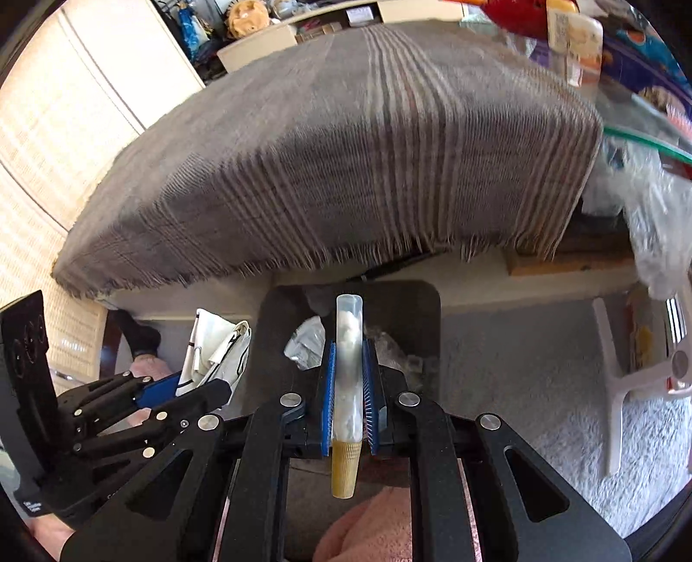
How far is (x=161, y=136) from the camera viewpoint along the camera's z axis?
0.34 m

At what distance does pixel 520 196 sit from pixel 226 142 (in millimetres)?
244

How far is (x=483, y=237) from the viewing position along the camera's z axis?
22.2cm

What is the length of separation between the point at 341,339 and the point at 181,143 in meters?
0.31

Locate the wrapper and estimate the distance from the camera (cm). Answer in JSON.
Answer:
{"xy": [216, 346], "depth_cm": 14.8}

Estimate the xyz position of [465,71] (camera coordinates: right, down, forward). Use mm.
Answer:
(96, -171, 146)

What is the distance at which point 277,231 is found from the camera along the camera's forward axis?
234 millimetres

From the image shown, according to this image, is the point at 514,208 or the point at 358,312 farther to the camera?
the point at 514,208

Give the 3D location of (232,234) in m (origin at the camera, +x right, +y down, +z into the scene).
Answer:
(-0.109, -0.048, 0.236)

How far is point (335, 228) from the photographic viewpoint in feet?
0.75

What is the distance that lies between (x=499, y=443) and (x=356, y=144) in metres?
0.17

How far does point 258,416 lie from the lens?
7.0cm

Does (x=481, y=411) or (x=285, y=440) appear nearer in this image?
(x=285, y=440)

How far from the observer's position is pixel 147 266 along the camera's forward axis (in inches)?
11.58

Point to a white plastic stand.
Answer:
[618, 389]

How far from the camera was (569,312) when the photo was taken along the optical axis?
0.37 metres

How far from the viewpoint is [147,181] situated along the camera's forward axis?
0.736ft

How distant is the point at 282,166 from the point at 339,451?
0.17 meters

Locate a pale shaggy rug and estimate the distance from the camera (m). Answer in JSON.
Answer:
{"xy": [540, 389], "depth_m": 0.338}

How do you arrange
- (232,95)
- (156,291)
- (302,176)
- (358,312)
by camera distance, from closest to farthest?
1. (358,312)
2. (302,176)
3. (232,95)
4. (156,291)

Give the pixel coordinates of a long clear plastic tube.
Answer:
(347, 359)
